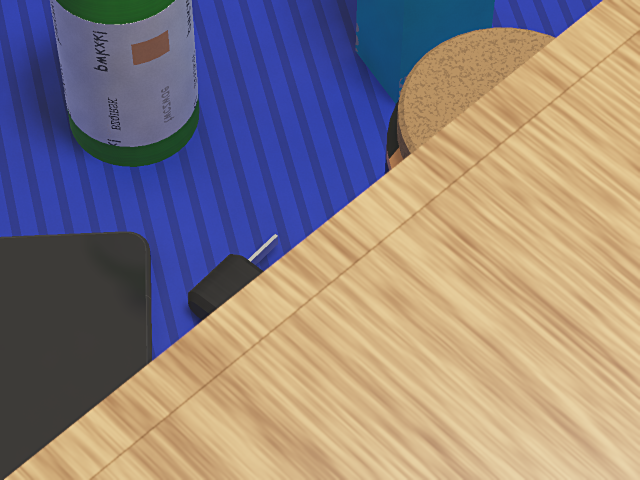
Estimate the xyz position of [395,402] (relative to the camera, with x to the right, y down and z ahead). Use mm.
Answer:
(13, 28, 355)

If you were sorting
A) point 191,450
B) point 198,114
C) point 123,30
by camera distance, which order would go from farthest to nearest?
point 198,114 > point 123,30 > point 191,450

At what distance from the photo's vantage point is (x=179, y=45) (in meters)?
0.846

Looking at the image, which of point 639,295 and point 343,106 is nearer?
point 639,295

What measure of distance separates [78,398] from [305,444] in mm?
482

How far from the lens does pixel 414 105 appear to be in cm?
73.7

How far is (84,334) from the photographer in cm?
83.9

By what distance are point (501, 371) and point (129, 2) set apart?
0.473 meters

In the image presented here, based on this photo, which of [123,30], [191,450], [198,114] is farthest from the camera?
[198,114]

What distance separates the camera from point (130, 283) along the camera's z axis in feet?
2.797

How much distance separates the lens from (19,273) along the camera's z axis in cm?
85.5

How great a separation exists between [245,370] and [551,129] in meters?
0.078

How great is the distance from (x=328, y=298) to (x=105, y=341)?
0.479m

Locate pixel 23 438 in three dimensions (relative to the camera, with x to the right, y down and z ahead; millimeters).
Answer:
(-118, 79, 812)

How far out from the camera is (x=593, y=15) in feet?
1.324

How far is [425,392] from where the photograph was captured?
35.7cm

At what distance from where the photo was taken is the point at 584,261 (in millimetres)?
372

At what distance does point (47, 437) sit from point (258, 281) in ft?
1.508

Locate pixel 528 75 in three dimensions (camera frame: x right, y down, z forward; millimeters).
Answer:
(41, -32, 395)

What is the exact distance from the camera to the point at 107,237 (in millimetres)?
865

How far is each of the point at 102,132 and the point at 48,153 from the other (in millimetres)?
35

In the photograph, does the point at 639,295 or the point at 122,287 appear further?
the point at 122,287
